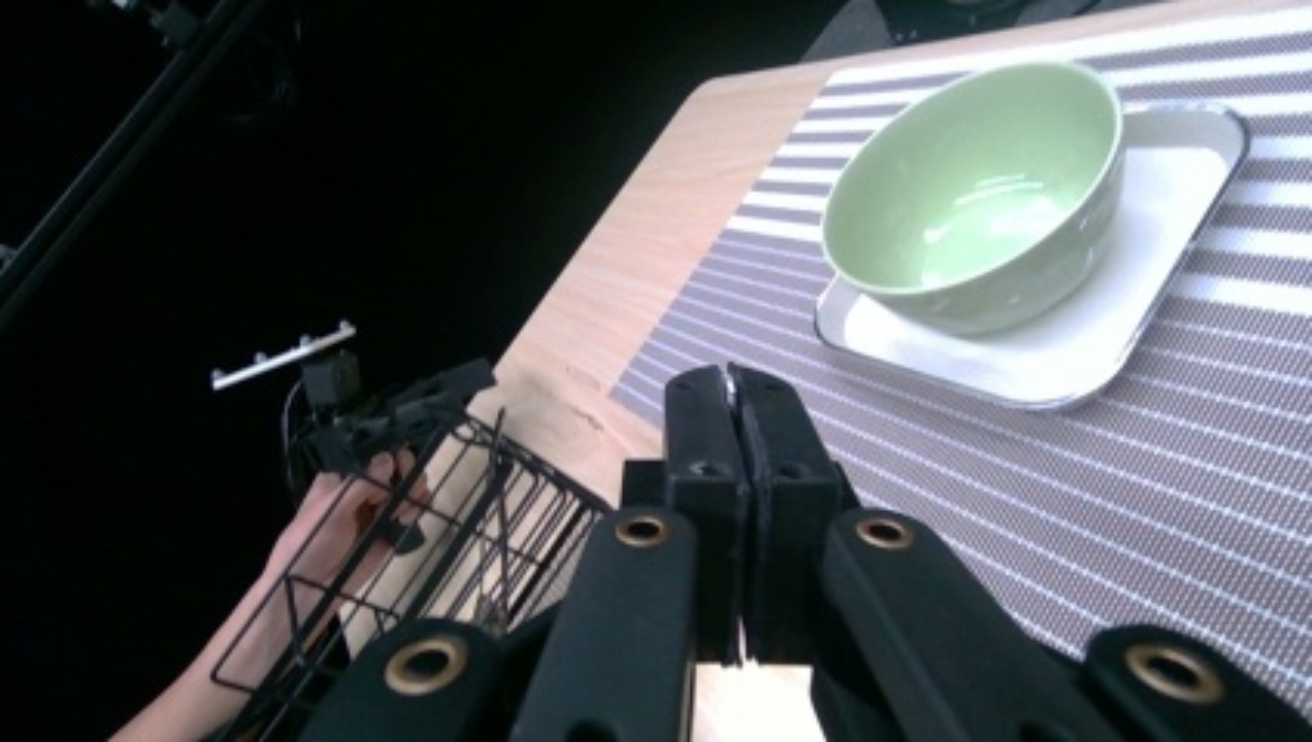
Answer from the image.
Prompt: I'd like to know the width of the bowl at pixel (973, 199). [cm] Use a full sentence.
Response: In reality, the bowl at pixel (973, 199) is 11.7 cm wide.

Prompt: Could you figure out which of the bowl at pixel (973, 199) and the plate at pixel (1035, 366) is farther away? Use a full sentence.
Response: Between the bowl at pixel (973, 199) and the plate at pixel (1035, 366), the more distant from the lens is the bowl.

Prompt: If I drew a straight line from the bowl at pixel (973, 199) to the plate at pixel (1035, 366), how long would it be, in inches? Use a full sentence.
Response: The distance separating the bowl at pixel (973, 199) and the plate at pixel (1035, 366) is roughly 3.7 in.

